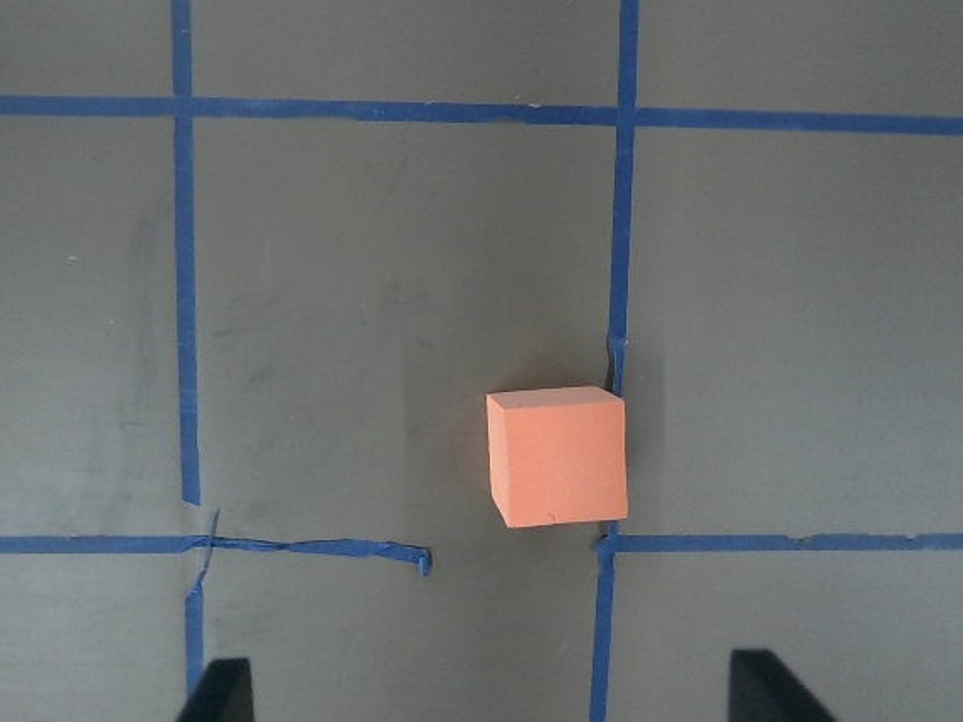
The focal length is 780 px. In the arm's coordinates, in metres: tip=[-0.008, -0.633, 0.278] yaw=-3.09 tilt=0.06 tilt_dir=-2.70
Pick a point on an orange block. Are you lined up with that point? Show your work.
Orange block: pixel (558, 458)
Going straight down, the gripper lands at: (426, 455)
Offset right in the image ≈ 0.062 m
Offset up in the image ≈ 0.007 m
Image right, in the arm's axes = (cos(yaw), sin(yaw)) = (cos(-3.09), sin(-3.09)) = (-0.999, -0.052)
Image up, in the arm's axes = (-sin(yaw), cos(yaw)) = (0.052, -0.999)
Move = offset right × image right + offset up × image up = 0.062 × (-0.999, -0.052) + 0.007 × (0.052, -0.999) = (-0.062, -0.010) m
Goal = tip + move = (-0.008, -0.633) + (-0.062, -0.010) = (-0.070, -0.643) m
Length of the move = √((-0.062)² + (-0.010)²) = 0.063 m
Lined up (within 0.02 m)? 0.063 ≥ 0.02, so no
